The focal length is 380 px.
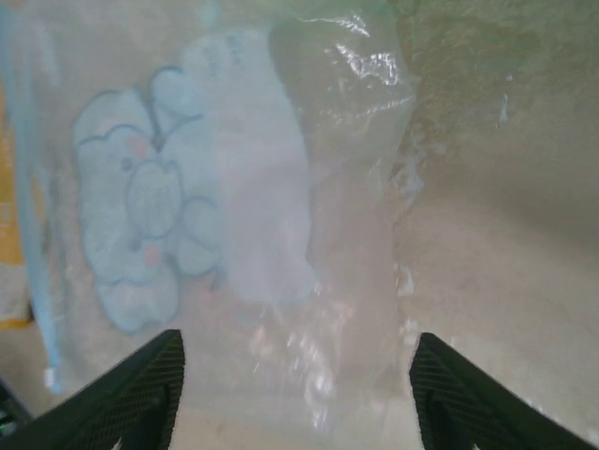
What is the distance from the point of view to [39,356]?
335 millimetres

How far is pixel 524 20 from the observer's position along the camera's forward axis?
137 millimetres

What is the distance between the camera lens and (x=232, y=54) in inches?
8.12

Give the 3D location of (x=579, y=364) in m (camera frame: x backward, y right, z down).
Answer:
(-0.134, 0.100, 0.050)

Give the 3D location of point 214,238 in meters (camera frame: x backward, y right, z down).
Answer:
(-0.220, -0.050, 0.008)

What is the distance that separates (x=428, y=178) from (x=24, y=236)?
0.341 meters

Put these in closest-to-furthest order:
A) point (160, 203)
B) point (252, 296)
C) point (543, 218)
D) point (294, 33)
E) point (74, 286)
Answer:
point (543, 218), point (294, 33), point (252, 296), point (160, 203), point (74, 286)

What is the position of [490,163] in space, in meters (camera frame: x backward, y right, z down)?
(-0.145, 0.074, -0.024)

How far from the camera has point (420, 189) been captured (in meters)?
0.159

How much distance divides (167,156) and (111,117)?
2.60 inches

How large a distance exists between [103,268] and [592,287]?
0.289m

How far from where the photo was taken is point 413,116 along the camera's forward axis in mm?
159

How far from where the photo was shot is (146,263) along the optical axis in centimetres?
25.2

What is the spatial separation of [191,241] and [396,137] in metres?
0.136

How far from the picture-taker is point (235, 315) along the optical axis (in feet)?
0.704

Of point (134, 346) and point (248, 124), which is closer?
point (248, 124)

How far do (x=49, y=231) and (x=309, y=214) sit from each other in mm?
252

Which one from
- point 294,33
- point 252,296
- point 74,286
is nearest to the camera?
point 294,33

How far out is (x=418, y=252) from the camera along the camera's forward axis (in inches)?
6.33

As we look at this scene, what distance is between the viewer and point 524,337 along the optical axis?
14.3cm

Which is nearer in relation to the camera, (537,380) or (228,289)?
(537,380)

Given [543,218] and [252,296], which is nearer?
[543,218]

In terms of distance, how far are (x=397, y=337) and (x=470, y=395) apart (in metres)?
0.102
